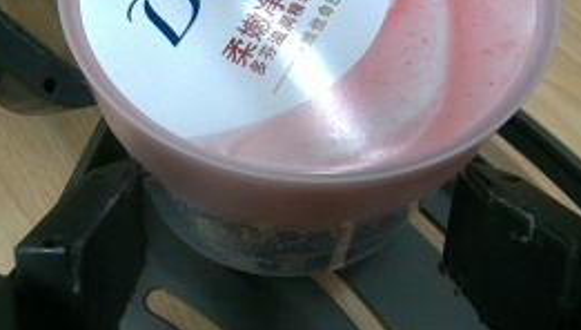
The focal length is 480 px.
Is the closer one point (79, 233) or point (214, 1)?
point (79, 233)

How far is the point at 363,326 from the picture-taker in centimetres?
15.9

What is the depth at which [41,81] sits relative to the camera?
3.47 inches

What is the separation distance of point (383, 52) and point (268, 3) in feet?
0.07

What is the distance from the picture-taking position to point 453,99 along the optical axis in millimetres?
84

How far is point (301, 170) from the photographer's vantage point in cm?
6.7

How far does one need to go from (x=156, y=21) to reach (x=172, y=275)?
101 millimetres

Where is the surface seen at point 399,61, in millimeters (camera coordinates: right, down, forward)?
(17, -16, 77)

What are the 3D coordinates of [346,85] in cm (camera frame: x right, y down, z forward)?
(0.8, -1.2, 7.4)

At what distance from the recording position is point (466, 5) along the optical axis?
9.8 cm

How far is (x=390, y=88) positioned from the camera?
2.94 inches

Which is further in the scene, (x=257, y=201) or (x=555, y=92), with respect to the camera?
(x=555, y=92)

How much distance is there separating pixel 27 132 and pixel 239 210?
131mm

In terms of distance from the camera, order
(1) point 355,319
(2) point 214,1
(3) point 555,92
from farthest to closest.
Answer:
(3) point 555,92 > (1) point 355,319 > (2) point 214,1

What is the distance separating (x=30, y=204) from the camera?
16.1cm

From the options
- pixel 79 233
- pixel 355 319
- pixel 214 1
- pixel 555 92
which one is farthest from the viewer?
pixel 555 92

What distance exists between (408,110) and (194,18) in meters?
0.04

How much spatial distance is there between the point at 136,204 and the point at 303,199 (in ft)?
0.12

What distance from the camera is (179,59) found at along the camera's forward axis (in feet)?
0.24

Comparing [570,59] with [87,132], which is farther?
[570,59]

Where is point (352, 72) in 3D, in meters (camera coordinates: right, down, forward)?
(0.009, -0.014, 0.075)

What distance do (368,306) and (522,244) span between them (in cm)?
9.1

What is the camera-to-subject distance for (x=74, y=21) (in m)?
0.09
